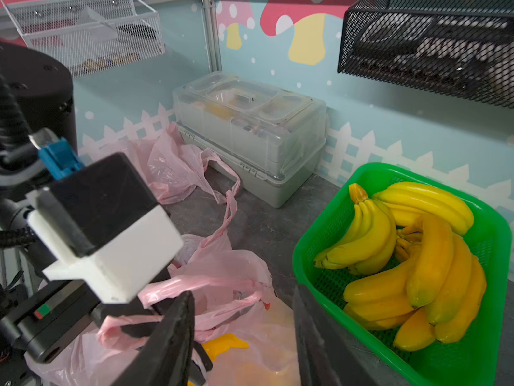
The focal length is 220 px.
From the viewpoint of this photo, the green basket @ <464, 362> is 0.291 meters away.
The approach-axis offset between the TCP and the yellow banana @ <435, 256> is 0.184 meters.
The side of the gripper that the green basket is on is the right.
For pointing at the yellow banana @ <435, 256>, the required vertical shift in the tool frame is down.
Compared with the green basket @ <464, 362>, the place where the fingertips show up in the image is higher.
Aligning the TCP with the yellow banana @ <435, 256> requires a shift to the right.
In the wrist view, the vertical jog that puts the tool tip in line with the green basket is 0.240 meters down.
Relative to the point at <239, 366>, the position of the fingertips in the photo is higher.
